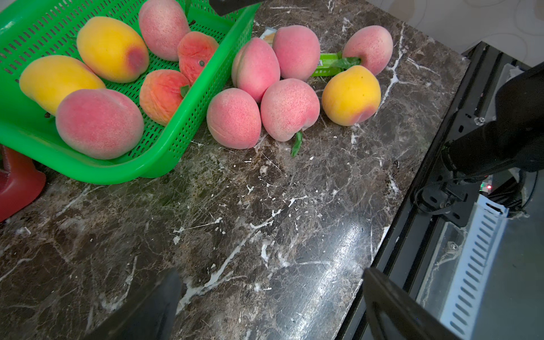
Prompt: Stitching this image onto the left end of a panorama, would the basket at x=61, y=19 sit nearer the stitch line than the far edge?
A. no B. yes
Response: A

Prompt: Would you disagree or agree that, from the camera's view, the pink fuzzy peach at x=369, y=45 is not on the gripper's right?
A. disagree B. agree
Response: A

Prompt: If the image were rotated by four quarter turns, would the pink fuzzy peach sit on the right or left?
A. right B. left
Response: A

